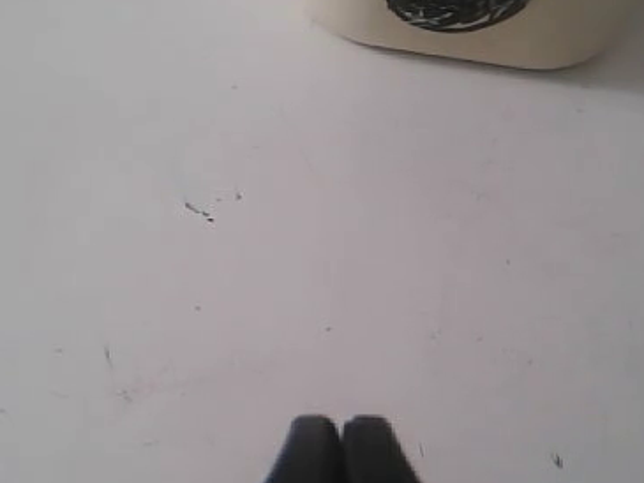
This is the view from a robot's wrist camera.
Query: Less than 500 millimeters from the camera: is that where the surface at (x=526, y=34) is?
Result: Yes
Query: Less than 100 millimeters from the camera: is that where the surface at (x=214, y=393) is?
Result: No
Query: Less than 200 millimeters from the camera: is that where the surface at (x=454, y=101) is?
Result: No
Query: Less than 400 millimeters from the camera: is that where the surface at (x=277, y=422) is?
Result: Yes
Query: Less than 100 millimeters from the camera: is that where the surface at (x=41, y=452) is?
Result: No
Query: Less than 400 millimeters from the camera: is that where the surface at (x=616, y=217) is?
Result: Yes
